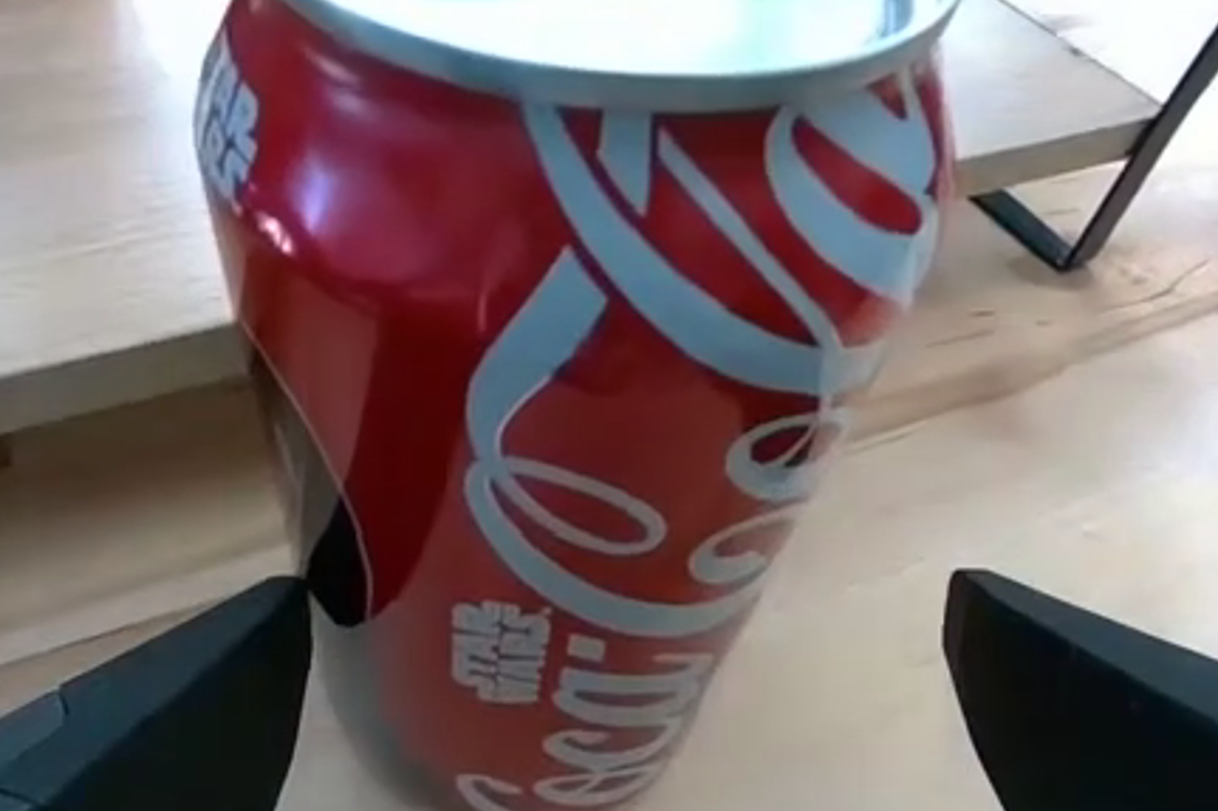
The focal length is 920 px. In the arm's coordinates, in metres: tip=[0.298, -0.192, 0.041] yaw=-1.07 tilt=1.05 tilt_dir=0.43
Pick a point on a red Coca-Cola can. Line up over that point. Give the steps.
Red Coca-Cola can: pixel (577, 156)
Going straight down, the gripper lands at: (628, 621)
Error right in the picture ≈ -0.014 m
Error up in the picture ≈ 0.005 m
Picture right, in the arm's axes = (cos(yaw), sin(yaw)) = (cos(-1.07), sin(-1.07)) = (0.480, -0.877)
Picture up, in the arm's axes = (-sin(yaw), cos(yaw)) = (0.877, 0.480)
Move = error right * picture right + error up * picture up = -0.014 * (0.480, -0.877) + 0.005 * (0.877, 0.480) = (-0.002, 0.015) m
Goal = tip + move = (0.298, -0.192) + (-0.002, 0.015) = (0.296, -0.177) m
Distance to move = sqrt((-0.002)^2 + 0.015^2) = 0.015 m
Lined up before moving (within 0.02 m)? 0.015 < 0.02, so yes
